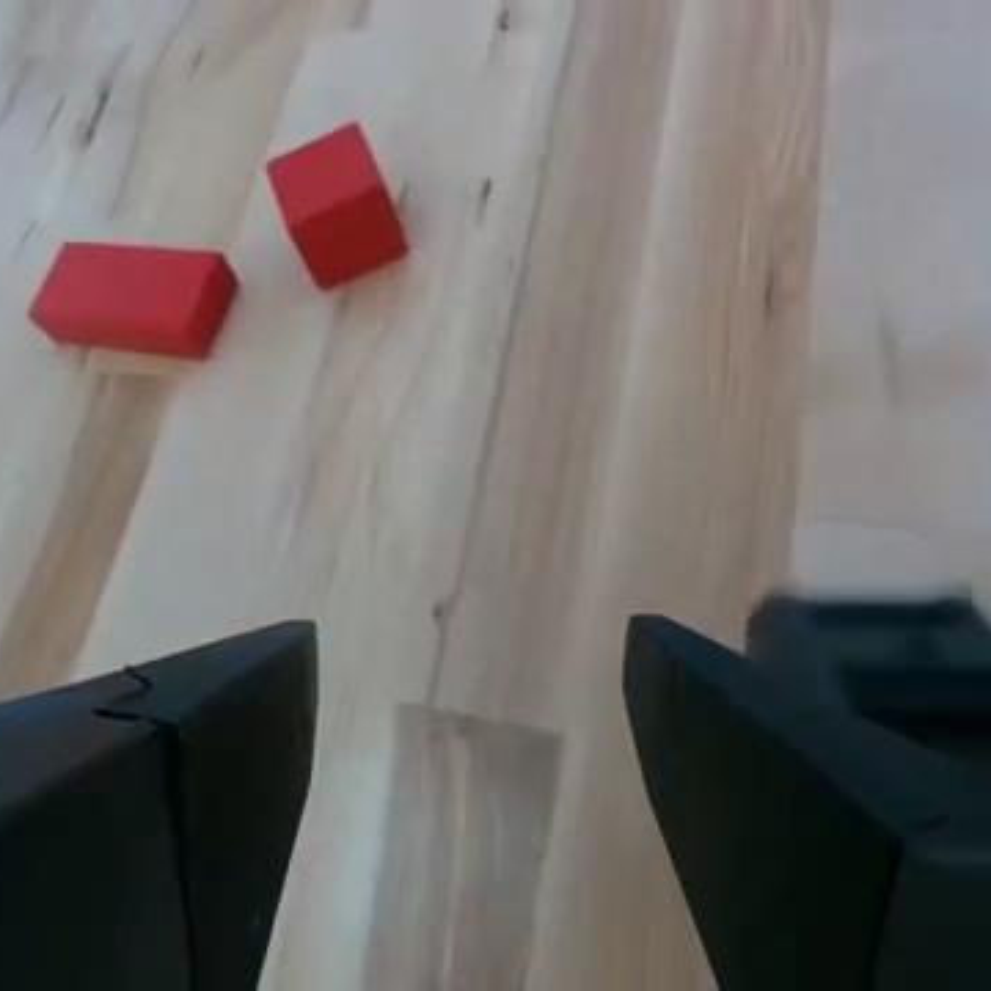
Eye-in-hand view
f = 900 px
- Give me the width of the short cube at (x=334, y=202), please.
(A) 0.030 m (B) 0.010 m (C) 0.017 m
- (A) 0.030 m
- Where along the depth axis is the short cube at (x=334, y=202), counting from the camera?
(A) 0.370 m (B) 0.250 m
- (B) 0.250 m
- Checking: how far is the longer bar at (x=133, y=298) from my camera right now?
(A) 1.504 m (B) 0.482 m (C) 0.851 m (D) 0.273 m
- (D) 0.273 m
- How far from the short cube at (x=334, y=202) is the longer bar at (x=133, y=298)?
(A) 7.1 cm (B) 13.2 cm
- (A) 7.1 cm
